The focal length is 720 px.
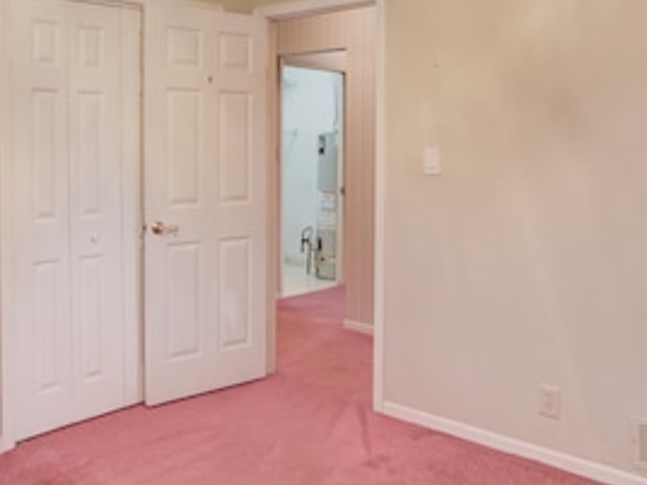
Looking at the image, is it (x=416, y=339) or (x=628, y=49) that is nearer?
(x=628, y=49)

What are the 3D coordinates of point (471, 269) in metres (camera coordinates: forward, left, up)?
(3.38, -0.66, -0.10)

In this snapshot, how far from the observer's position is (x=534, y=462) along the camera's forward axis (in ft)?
10.7

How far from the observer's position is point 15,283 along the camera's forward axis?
3136mm

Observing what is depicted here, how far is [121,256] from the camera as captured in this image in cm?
358

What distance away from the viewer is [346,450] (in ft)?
10.9

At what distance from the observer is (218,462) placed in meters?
3.12

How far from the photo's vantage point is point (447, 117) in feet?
11.0

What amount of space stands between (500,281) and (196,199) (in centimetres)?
158

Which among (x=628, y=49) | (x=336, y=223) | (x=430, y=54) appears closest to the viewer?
(x=628, y=49)

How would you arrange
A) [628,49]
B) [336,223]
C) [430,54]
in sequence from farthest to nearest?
[336,223] > [430,54] > [628,49]

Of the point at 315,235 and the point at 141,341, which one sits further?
the point at 315,235

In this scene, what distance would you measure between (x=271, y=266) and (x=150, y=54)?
145 centimetres

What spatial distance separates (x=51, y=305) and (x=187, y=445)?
0.89 meters

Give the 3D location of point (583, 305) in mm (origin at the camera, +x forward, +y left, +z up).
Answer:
(3091, -1040, -237)

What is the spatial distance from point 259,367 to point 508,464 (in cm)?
151

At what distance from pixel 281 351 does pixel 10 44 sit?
2.67 m

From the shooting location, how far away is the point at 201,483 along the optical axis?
293 centimetres

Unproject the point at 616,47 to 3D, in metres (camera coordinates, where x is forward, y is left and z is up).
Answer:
(2.88, -1.14, 0.78)

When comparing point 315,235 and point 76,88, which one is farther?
point 315,235

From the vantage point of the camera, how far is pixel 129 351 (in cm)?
365

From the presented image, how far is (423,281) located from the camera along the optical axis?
355 cm

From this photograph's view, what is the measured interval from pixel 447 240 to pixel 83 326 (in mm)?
1782
